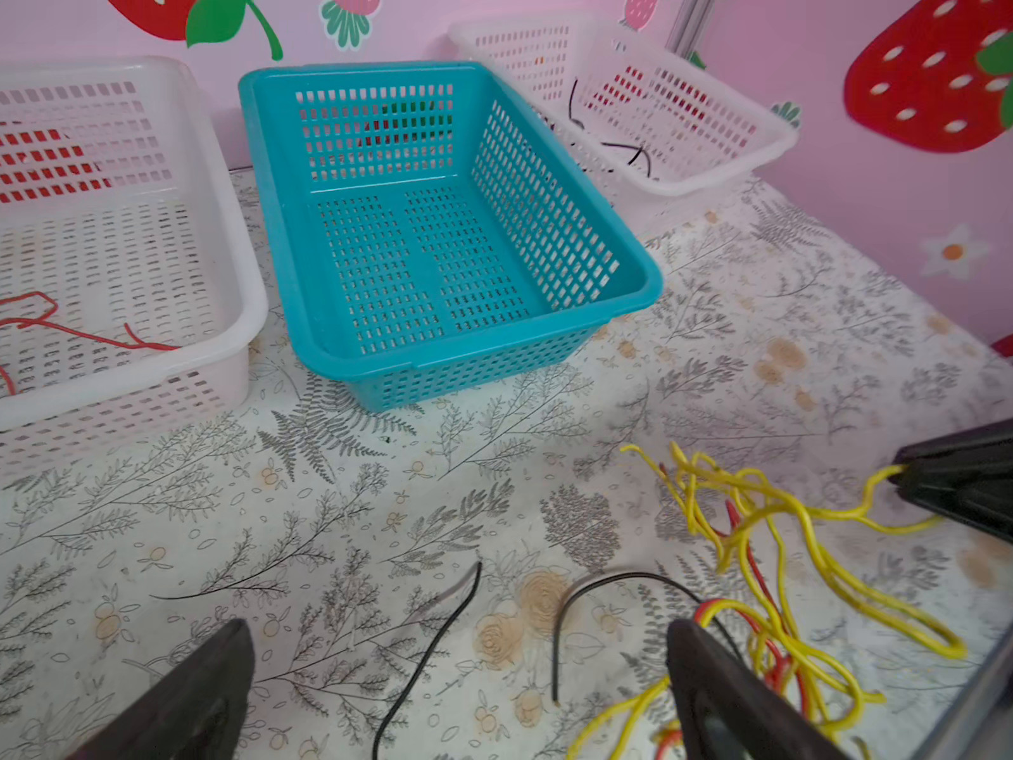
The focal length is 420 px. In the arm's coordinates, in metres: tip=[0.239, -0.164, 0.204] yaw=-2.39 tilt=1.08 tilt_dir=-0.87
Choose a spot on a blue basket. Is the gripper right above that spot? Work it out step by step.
Blue basket: at (454, 251)
Spot straight below the gripper: (429, 692)
Error right in the image ≈ 0.013 m
Error up in the image ≈ 0.368 m
Image right, in the arm's axes = (cos(yaw), sin(yaw)) = (cos(-2.39), sin(-2.39)) = (-0.731, -0.683)
Image up, in the arm's axes = (-sin(yaw), cos(yaw)) = (0.683, -0.731)
Move = error right * image right + error up * image up = 0.013 * (-0.731, -0.683) + 0.368 * (0.683, -0.731) = (0.242, -0.278) m
Target = tip + move = (0.239, -0.164) + (0.242, -0.278) = (0.481, -0.442) m
Length of the move = sqrt(0.242^2 + (-0.278)^2) = 0.369 m
Lined up (within 0.02 m)? 0.369 >= 0.02, so no
